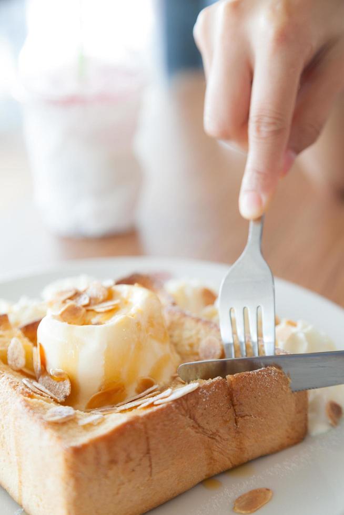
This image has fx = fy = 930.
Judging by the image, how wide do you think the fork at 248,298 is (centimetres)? 2.3 centimetres
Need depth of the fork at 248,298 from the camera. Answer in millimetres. 381 millimetres
